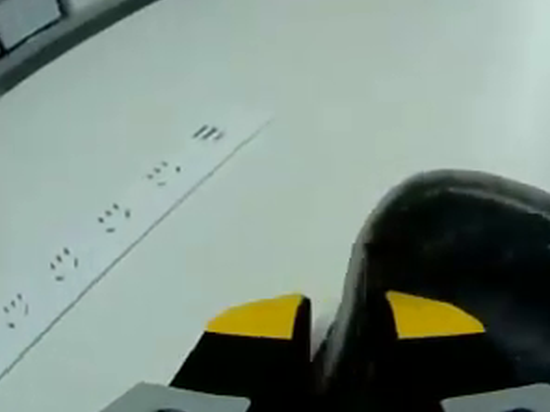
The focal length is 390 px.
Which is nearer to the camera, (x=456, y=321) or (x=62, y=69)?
(x=456, y=321)

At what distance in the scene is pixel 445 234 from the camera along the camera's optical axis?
0.395 feet

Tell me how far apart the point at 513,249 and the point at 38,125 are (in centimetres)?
46.2

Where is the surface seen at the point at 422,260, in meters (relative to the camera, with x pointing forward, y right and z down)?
(0.123, 0.047, 0.019)

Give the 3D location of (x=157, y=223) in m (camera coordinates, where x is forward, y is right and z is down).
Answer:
(0.205, -0.063, 0.011)

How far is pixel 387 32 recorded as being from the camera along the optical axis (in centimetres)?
29.7

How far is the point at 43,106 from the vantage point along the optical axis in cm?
43.5

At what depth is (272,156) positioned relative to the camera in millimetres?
218

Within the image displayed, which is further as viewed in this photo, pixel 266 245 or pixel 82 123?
pixel 82 123

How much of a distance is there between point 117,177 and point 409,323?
21.6 centimetres

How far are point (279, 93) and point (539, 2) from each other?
262 mm

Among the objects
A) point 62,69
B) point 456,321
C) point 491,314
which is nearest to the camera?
point 456,321

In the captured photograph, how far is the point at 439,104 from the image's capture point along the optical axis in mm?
205

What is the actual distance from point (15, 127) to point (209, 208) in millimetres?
380

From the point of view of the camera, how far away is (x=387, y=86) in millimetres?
235

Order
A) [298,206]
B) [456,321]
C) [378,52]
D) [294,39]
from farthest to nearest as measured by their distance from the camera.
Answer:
[294,39] > [378,52] > [298,206] > [456,321]

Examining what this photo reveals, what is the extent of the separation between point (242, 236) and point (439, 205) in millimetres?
92

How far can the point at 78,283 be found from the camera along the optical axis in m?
0.188

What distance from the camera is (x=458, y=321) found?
3.41 inches

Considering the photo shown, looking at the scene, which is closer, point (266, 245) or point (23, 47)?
point (266, 245)

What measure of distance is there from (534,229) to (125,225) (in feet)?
0.640

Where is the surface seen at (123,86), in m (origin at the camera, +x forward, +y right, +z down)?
(0.386, -0.165, -0.119)

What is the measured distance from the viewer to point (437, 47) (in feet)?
0.839
